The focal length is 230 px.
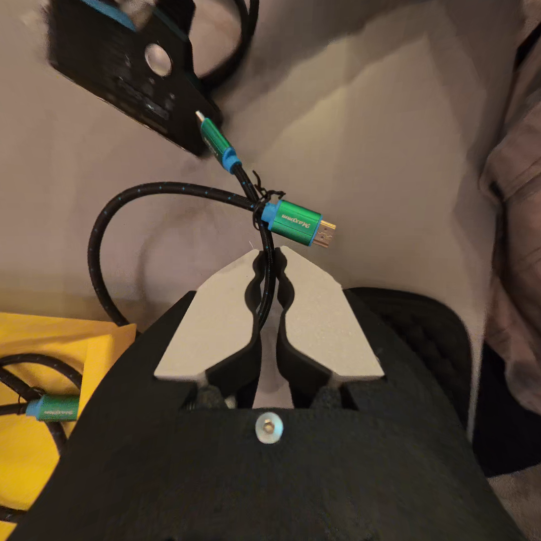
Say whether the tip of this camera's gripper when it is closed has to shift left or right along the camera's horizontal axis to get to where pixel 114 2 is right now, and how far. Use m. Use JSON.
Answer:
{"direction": "left", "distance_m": 0.091}

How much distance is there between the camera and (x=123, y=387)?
0.060 meters

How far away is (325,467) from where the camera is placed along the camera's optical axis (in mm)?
43

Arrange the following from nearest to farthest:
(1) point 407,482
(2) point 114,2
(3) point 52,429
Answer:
(1) point 407,482 < (2) point 114,2 < (3) point 52,429

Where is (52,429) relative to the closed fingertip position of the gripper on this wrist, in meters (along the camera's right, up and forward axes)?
(-0.161, -0.127, 0.024)

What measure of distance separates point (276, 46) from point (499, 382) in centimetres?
36.7

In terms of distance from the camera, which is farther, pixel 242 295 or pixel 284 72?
pixel 284 72

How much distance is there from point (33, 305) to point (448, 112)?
14.83 inches

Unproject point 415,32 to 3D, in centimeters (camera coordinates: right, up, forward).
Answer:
(12.3, 20.3, 19.3)

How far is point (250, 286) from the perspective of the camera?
0.097 m

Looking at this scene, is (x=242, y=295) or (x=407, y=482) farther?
(x=242, y=295)

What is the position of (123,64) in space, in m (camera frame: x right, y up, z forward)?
(-0.087, 0.122, 0.135)

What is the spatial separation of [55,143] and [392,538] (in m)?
0.285

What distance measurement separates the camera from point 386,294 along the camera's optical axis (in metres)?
0.176

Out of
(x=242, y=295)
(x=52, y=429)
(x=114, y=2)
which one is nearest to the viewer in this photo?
(x=242, y=295)

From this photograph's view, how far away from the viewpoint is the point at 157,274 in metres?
0.185

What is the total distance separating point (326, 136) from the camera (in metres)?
0.191

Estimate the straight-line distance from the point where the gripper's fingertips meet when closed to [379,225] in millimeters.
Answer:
106

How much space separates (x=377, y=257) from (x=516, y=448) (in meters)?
0.246

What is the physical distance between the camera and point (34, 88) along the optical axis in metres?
0.185

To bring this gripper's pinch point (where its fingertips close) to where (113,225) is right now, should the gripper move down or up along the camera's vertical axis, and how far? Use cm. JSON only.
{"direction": "up", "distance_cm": 2.6}

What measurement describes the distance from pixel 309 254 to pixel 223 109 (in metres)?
0.140

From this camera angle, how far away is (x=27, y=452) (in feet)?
0.571

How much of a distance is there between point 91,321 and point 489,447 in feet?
1.264

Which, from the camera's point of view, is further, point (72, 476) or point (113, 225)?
point (113, 225)

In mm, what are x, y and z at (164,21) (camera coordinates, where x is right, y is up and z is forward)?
(-64, 150, 137)

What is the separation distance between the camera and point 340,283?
0.188 metres
